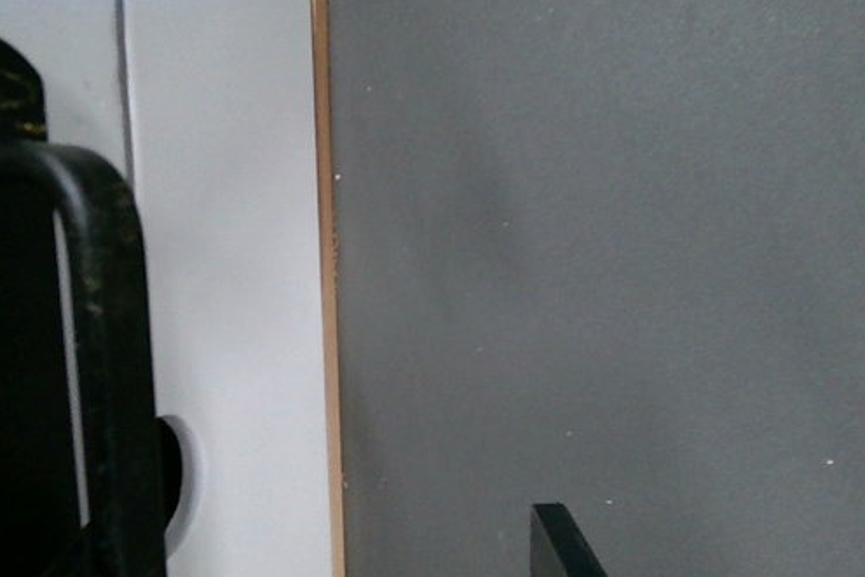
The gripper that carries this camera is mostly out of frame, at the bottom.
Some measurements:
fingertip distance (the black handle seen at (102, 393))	7.8 cm
